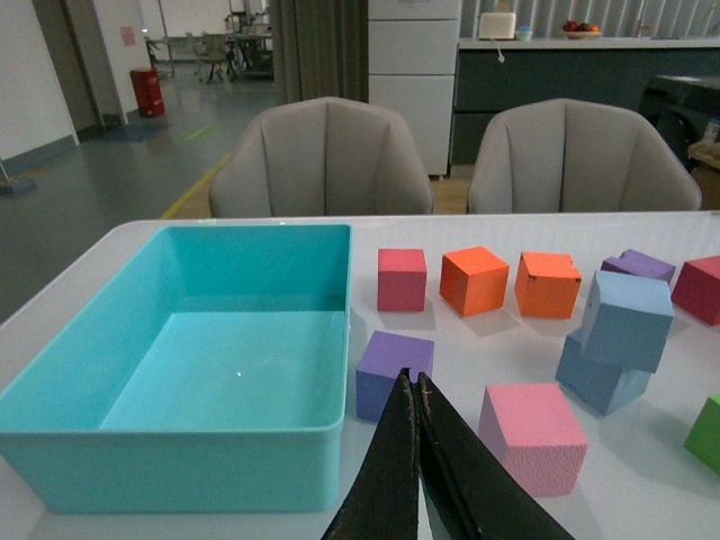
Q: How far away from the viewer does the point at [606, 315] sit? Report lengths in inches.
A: Roughly 14.4 in
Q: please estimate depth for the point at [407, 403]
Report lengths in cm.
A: Roughly 8.6 cm
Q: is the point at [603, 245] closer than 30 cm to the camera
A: Nope
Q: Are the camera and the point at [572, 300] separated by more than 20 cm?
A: Yep
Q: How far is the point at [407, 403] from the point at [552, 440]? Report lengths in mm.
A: Roughly 275 mm
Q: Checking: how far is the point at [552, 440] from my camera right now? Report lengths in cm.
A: Roughly 31.3 cm
